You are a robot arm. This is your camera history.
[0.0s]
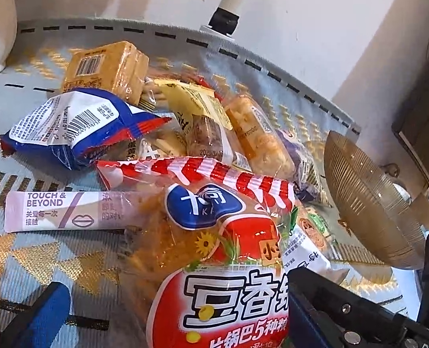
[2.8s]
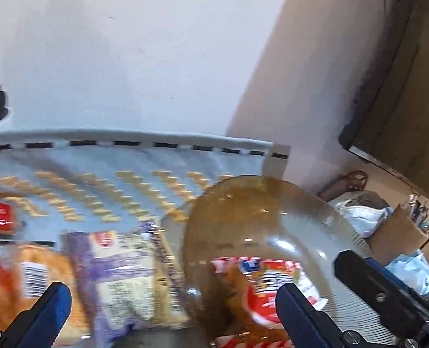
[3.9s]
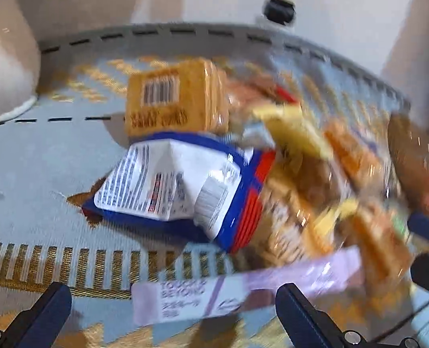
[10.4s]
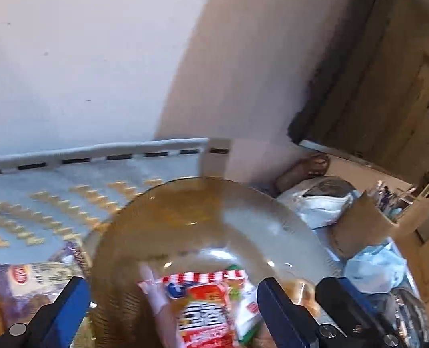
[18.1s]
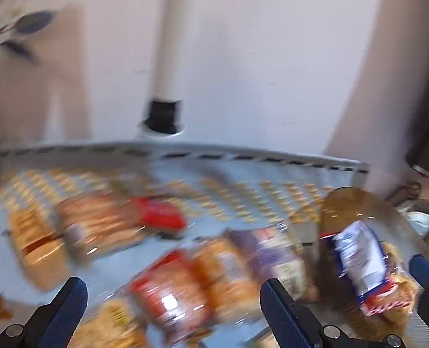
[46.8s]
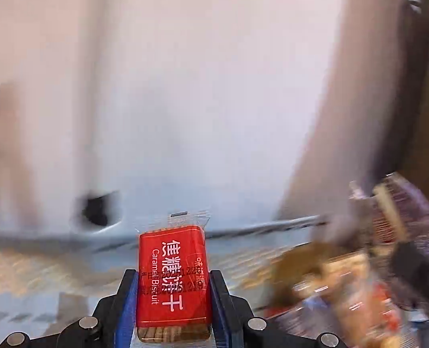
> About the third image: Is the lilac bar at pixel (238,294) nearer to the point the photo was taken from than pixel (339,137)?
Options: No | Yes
Yes
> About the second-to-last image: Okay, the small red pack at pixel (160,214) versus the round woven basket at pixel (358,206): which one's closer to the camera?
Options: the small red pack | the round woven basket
the small red pack
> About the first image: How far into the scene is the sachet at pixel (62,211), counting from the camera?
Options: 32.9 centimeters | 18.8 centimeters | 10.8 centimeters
10.8 centimeters
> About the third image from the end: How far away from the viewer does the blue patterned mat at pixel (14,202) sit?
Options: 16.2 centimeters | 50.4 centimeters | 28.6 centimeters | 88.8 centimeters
16.2 centimeters
